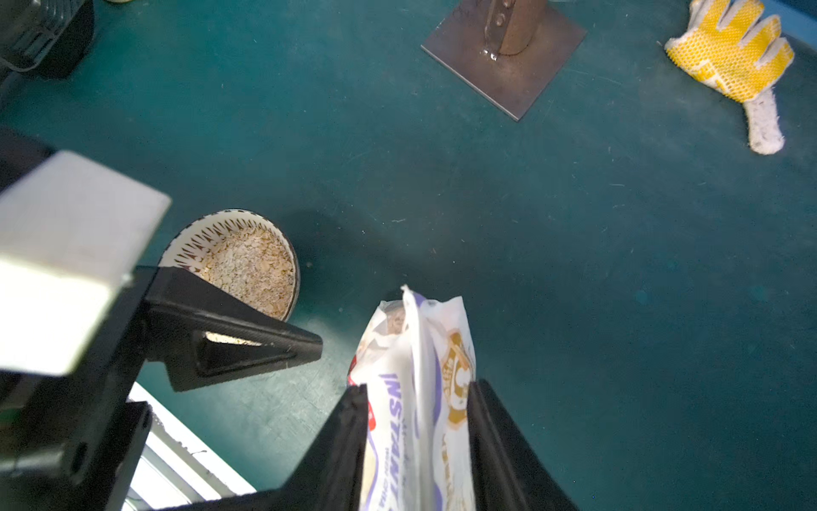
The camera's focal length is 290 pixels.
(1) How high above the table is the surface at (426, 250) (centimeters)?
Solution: 0.0
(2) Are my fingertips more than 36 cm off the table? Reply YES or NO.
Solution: NO.
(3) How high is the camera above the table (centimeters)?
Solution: 29.0
